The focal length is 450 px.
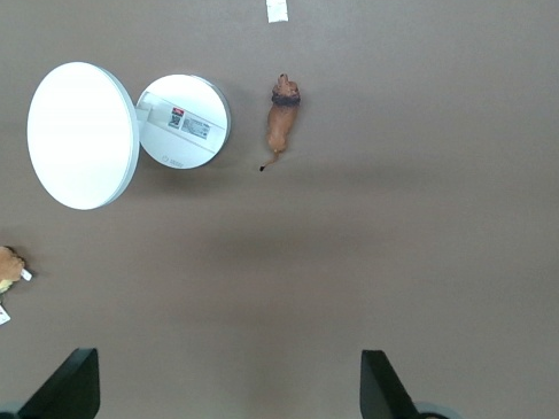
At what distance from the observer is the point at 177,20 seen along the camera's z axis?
53.9 centimetres

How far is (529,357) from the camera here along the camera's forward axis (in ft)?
2.18

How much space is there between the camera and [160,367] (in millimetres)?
686

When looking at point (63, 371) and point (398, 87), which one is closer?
point (63, 371)

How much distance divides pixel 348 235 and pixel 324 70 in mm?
222

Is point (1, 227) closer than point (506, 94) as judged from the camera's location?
No

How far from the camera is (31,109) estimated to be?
35.8 centimetres

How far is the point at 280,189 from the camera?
60.0 cm

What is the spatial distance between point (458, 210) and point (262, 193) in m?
0.26

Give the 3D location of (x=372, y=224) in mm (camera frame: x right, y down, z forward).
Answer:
(125, 20, 611)

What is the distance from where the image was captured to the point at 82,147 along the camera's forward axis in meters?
0.34

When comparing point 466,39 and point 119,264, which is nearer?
point 466,39

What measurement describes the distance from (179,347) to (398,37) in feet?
1.74

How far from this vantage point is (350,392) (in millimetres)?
689

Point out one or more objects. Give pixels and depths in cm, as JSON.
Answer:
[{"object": "brown plush", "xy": [282, 123], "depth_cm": 52.3}]

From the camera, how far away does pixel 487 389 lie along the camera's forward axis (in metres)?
0.68

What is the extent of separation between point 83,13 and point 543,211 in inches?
25.58

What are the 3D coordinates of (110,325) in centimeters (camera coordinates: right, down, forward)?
(-25.6, 17.5, 66.7)
